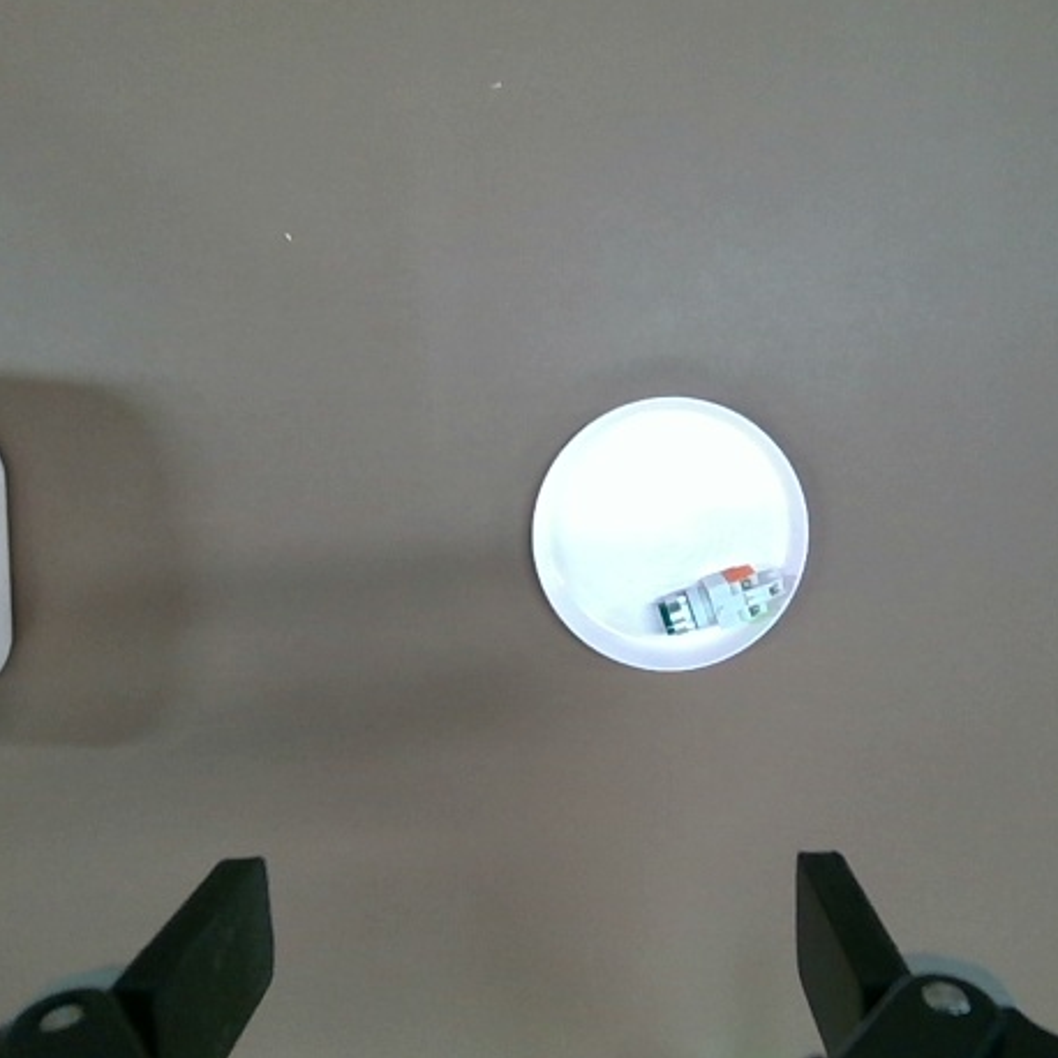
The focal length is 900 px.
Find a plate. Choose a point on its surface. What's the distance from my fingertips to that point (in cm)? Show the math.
Where the fingertips would meet: pixel (533, 872), depth ≈ 16.4 cm
Plate: pixel (671, 490), depth ≈ 60.5 cm
Ahead = object depth − fingertip depth = 60.5 − 16.4 = 44.1 cm
Right of the fingertips ≈ 6.4 cm
Down from the fingertips ≈ -9.7 cm
Total distance = √(ahead² + right² + down²) = √(44.1² + 6.4² + (-9.7)²) = 45.6 cm
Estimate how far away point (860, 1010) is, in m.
0.12
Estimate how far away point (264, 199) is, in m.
0.58
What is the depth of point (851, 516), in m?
0.62
